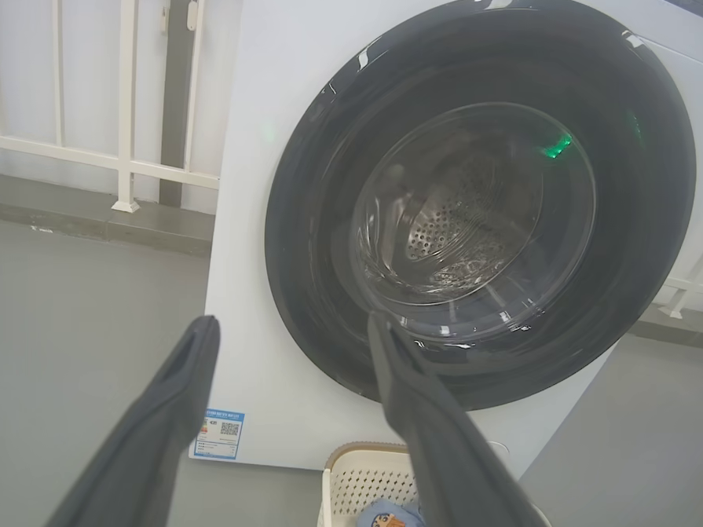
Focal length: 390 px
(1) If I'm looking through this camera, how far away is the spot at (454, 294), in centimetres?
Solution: About 57.2 centimetres
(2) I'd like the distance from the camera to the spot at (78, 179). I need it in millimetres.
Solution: About 1280 millimetres
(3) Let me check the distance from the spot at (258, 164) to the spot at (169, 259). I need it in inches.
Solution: About 36.3 inches
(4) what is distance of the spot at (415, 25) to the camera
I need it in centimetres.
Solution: About 36.6 centimetres
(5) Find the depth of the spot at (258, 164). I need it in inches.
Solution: About 16.3 inches
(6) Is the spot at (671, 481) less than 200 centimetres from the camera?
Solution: Yes
